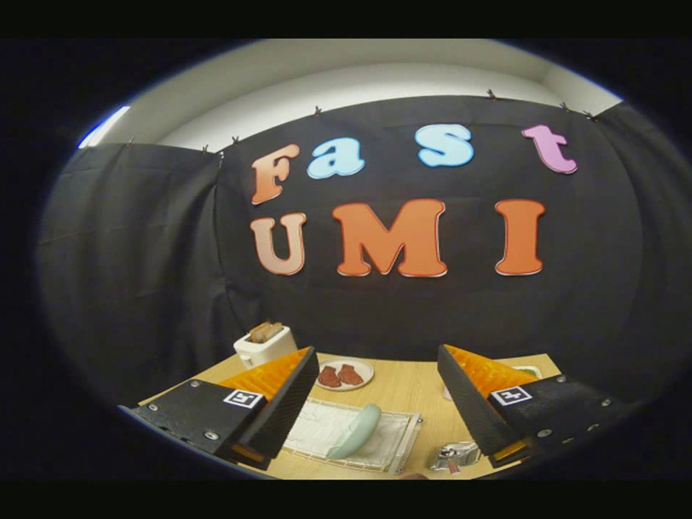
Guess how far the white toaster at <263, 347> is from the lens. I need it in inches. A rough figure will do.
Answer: 25 inches
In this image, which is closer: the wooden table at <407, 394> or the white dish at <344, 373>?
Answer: the wooden table
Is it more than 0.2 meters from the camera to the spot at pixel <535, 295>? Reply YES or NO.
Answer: YES
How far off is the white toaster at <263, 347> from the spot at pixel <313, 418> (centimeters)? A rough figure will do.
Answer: 28 centimeters
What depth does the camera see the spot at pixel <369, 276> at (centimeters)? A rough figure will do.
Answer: 78 centimeters
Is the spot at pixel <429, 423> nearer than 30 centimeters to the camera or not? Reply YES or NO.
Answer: NO
